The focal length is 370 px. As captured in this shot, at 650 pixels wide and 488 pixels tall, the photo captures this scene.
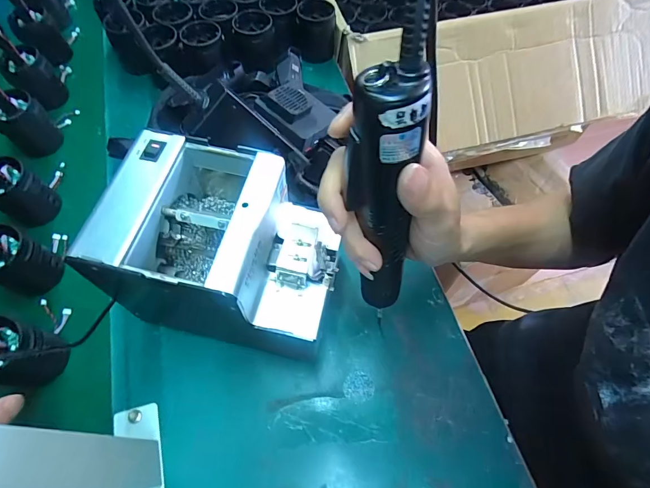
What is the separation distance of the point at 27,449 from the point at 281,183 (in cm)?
23.0

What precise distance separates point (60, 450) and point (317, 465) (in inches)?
8.05

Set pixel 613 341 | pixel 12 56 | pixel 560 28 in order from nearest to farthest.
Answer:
pixel 613 341
pixel 12 56
pixel 560 28

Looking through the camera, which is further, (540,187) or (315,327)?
(540,187)

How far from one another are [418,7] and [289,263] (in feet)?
1.981

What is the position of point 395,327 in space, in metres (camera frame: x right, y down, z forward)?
(0.071, 0.087, 0.382)

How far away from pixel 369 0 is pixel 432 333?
2.061ft

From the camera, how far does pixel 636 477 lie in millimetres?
214

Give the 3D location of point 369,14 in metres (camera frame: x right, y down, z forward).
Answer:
(0.077, -0.402, 0.678)

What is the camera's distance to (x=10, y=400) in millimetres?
260

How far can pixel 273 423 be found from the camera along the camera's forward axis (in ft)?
1.109

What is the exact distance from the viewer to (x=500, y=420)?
0.341 m

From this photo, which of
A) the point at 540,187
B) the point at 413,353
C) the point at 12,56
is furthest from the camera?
the point at 540,187

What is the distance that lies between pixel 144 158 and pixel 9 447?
0.677 feet

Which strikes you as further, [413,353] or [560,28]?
[560,28]

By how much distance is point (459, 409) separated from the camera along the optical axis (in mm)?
345

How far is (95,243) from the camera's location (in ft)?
0.845

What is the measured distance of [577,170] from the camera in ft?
1.220

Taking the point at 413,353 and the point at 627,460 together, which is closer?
the point at 627,460

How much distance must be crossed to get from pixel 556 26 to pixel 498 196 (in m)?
0.389

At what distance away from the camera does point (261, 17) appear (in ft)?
1.782

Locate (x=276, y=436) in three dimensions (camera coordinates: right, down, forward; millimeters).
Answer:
(-45, 176, 334)

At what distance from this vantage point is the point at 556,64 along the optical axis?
0.618 meters
